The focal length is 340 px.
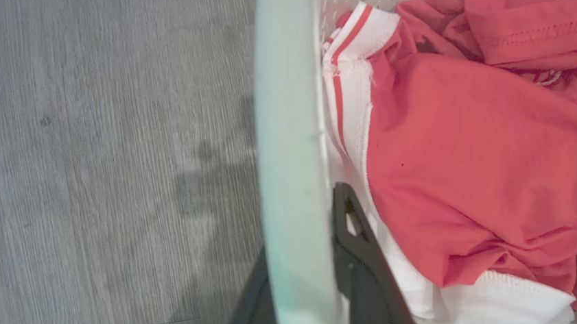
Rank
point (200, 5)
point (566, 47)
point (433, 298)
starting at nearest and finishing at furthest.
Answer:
point (566, 47)
point (433, 298)
point (200, 5)

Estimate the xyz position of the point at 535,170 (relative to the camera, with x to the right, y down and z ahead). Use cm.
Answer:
(11.6, 0.4, 14.5)

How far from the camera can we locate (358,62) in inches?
5.84

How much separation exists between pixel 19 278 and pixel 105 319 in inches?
3.97

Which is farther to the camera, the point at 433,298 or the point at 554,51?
the point at 433,298

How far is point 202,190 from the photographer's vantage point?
380 millimetres

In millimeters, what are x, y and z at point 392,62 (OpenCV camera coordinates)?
(50, -48, 157)

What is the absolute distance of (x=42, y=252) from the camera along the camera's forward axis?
0.389m

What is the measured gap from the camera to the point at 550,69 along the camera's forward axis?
0.143 m

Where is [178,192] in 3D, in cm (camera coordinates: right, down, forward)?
(-11.7, 3.2, 38.0)

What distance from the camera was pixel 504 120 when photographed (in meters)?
0.145

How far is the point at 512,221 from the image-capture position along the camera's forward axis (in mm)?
150

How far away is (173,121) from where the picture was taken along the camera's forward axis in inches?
14.72

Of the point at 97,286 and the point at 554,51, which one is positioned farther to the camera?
the point at 97,286

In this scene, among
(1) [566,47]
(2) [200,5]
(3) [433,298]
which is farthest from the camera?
(2) [200,5]

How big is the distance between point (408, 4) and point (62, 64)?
36.6 centimetres

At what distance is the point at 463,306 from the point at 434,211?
0.169ft

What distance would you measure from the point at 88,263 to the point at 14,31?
25.7 centimetres

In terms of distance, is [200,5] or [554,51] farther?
[200,5]

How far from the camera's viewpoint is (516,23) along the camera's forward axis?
136 mm

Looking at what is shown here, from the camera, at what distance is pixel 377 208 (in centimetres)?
15.0

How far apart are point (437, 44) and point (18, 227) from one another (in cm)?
44.4

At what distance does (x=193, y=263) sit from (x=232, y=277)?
0.046 metres
